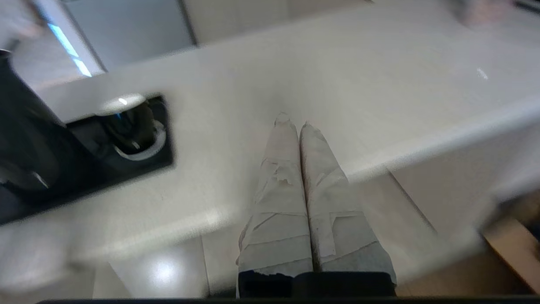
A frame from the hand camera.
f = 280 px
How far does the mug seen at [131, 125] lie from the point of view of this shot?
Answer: 51.8 cm
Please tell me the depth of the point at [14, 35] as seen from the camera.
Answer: 341.5 cm
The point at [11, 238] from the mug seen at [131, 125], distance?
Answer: 26.0 cm
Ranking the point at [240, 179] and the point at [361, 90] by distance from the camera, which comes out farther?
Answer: the point at [361, 90]
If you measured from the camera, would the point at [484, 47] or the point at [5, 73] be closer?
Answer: the point at [5, 73]
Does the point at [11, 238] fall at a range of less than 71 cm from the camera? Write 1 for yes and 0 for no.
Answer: 1
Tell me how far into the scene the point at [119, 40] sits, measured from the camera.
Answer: 175.2 cm
